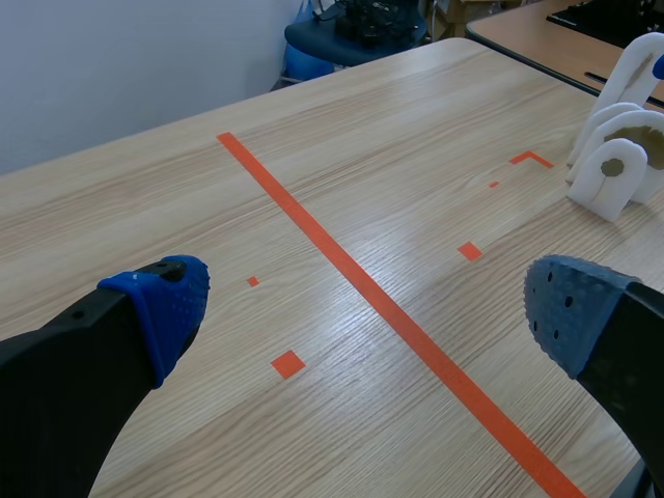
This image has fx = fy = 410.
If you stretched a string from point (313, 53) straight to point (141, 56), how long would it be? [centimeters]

58.8 cm

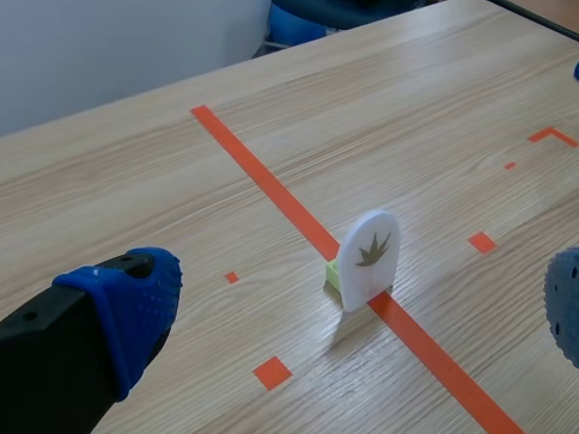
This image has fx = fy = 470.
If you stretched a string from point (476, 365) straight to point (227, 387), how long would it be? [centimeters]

17.6 cm

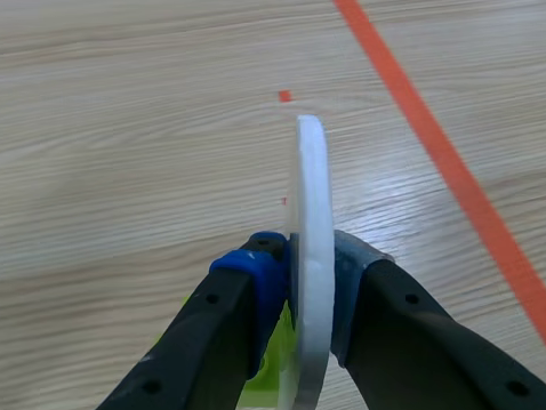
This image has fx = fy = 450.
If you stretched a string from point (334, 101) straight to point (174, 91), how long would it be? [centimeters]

10.6 cm

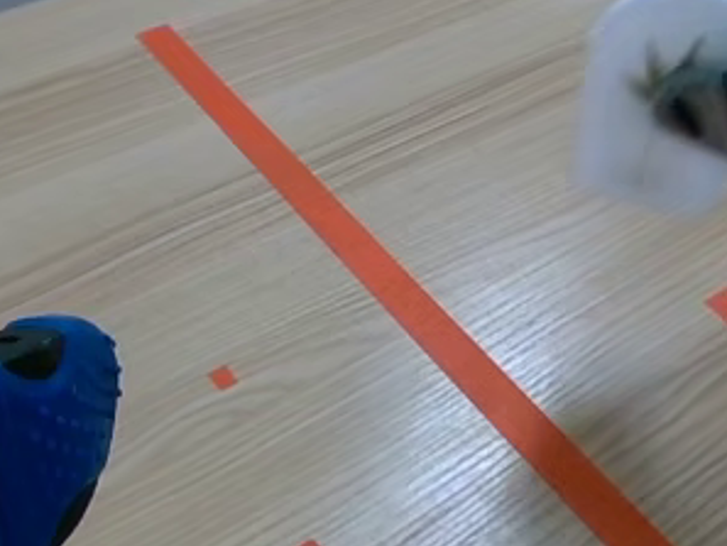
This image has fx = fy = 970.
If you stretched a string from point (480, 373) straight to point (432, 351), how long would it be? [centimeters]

2.2 cm

